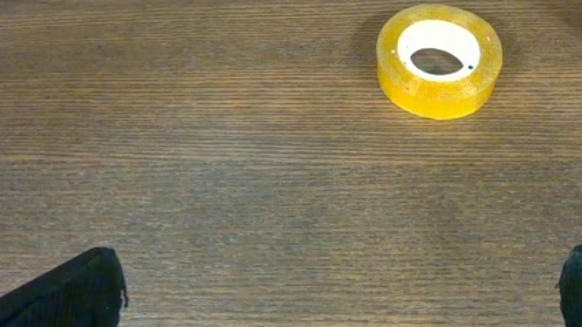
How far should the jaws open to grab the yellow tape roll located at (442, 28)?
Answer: Just about 5.5 centimeters.
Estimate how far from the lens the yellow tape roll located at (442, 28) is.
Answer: Close to 21.1 centimeters.
